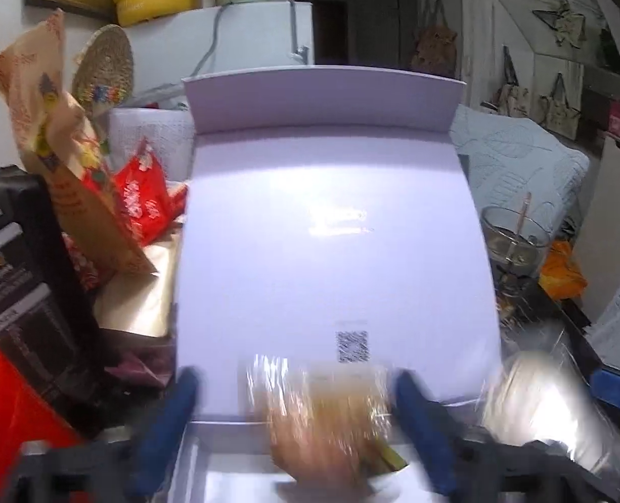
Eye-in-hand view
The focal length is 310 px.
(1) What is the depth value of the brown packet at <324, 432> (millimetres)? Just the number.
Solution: 122
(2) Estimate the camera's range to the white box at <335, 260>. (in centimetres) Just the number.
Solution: 20.0
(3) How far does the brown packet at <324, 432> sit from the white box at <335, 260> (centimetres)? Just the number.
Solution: 10.8
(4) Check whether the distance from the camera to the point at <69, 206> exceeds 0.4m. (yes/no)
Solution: No
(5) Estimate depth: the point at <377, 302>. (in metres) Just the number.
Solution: 0.191
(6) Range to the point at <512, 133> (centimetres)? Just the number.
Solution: 55.7
